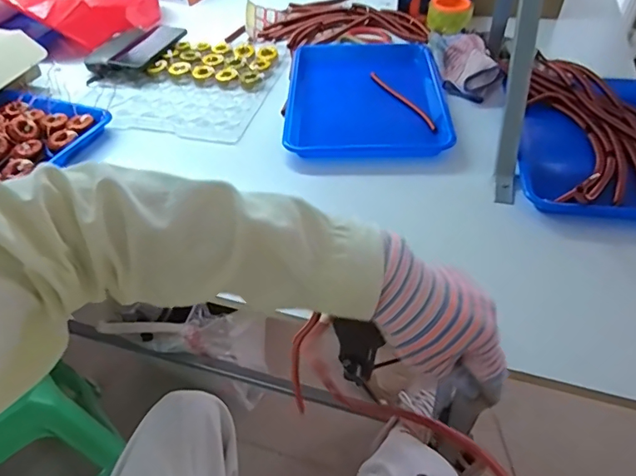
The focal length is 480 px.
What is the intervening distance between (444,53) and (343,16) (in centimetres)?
25.3

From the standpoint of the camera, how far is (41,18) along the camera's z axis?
920mm

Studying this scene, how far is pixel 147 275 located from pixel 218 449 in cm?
44.1

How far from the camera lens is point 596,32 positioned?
3.400ft

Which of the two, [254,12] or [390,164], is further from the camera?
[254,12]

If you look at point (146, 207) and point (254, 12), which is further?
point (254, 12)

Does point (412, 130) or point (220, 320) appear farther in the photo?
point (220, 320)

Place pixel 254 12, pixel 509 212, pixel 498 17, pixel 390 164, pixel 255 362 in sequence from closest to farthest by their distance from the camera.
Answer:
pixel 509 212, pixel 390 164, pixel 498 17, pixel 254 12, pixel 255 362

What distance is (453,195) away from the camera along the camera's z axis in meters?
0.650

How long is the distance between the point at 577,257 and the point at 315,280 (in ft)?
1.385

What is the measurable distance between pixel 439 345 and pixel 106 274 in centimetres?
20.1

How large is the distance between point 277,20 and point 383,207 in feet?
1.862

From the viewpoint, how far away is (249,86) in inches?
32.77

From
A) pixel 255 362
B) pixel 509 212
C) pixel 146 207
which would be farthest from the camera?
pixel 255 362

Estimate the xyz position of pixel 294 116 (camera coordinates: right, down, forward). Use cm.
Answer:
(-3.7, -19.2, 75.1)

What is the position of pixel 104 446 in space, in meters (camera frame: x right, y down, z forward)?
(-0.388, 0.379, 0.867)

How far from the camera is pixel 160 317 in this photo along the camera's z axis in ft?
3.276

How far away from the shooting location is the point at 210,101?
2.670 feet

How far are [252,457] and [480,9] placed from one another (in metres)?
1.076

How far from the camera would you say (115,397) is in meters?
1.222

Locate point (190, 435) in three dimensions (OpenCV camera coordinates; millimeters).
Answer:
(-169, 262, 631)

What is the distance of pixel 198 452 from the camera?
0.621 meters

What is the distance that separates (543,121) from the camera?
2.404 feet
